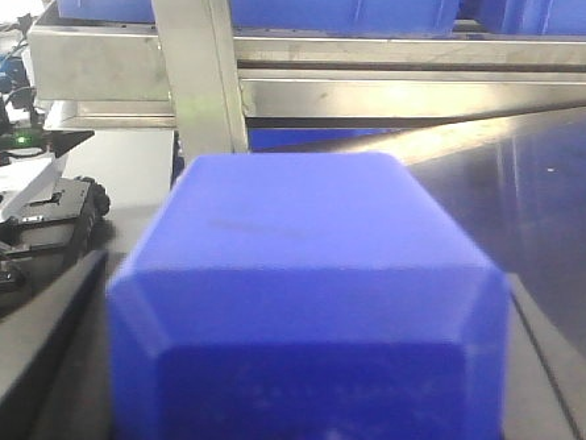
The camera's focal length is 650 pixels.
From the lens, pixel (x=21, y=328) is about 0.090 m away.
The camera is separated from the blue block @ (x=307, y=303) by 0.071 m.
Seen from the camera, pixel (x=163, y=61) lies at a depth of 0.560 m.
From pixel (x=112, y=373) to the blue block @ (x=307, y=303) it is 0.023 m.
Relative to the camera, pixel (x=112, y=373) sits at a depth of 0.074 m.
